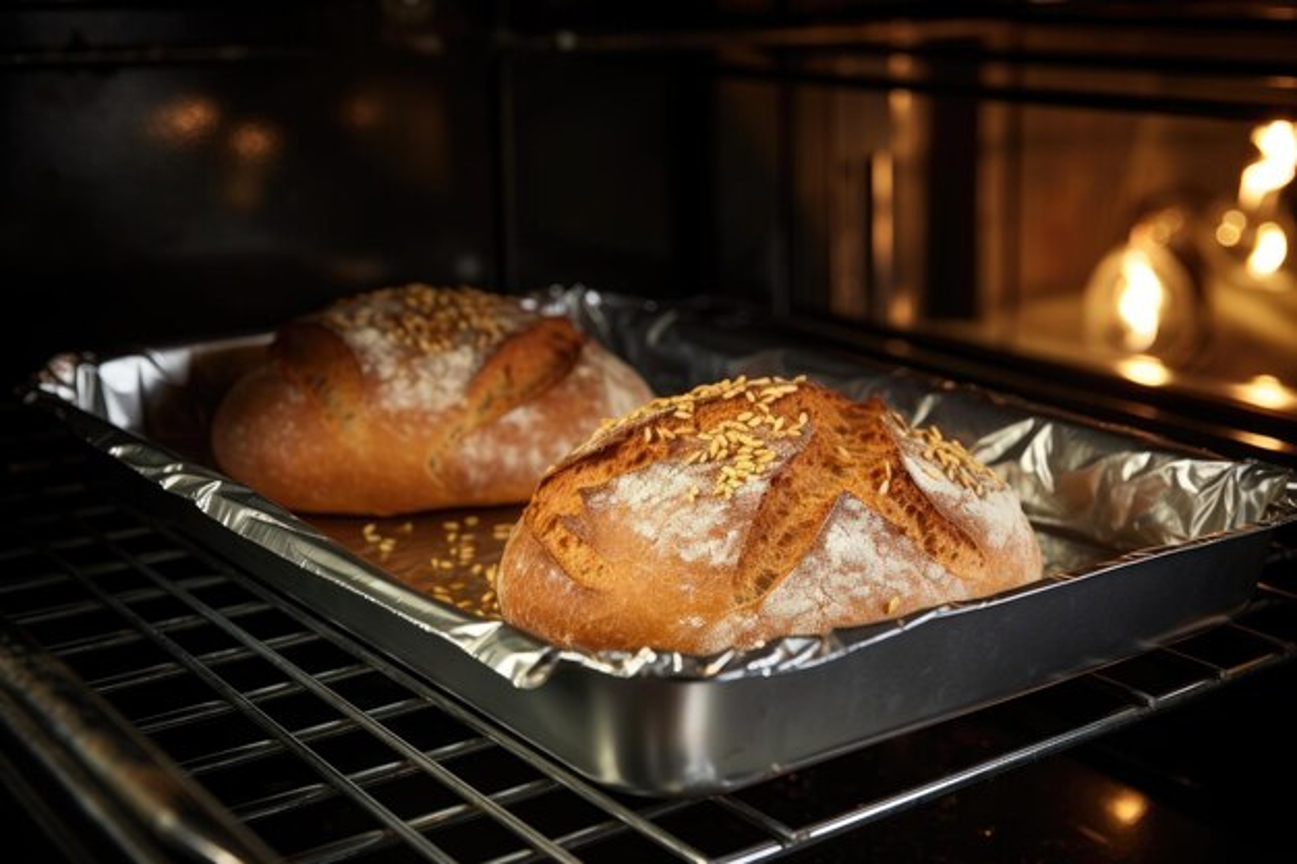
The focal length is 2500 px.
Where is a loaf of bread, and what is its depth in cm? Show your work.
Location: (757, 523)
Edges: (504, 552), (1018, 502)
Size in pixels = sqrt((1018 - 504)^2 + (552 - 502)^2) = 516 px
Actual size: about 20.0 cm
Distance from the camera = focal length * actual size / size in pixels = 2500 * 20.0 / 516 = 96.9 cm
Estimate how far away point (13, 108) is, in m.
1.18
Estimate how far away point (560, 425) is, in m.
1.16
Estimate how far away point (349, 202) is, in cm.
127.8
